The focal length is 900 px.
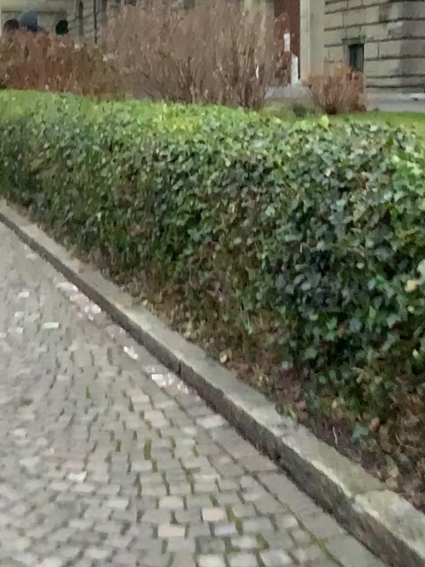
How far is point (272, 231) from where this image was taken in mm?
4276

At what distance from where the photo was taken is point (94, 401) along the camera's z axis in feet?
13.8

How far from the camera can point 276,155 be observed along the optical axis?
15.0 ft

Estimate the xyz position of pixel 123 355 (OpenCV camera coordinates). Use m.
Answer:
(-0.48, 0.38, 4.90)

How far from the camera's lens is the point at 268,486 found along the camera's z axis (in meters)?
3.31

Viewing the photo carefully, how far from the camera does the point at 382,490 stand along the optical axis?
303cm

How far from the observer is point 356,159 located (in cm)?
398

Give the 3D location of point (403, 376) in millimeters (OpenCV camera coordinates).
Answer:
(706, 340, 3356)

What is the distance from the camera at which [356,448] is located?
339 cm

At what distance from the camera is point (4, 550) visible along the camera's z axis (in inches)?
114

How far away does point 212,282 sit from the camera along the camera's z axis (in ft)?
16.2
